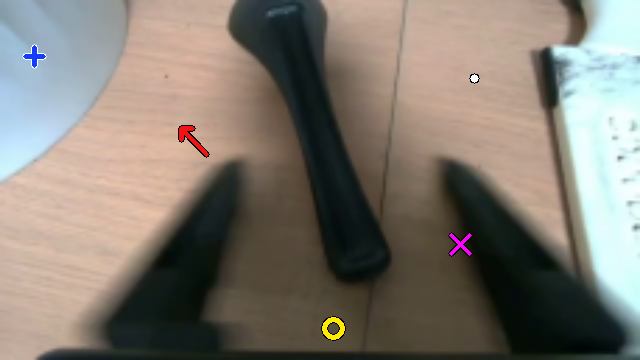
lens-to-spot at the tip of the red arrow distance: 15.9cm
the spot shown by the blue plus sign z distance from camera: 12.7cm
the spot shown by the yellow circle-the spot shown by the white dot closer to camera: The spot shown by the yellow circle
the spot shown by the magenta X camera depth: 14.1cm
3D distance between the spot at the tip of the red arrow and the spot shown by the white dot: 14.7cm
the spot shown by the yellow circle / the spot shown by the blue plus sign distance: 15.6cm
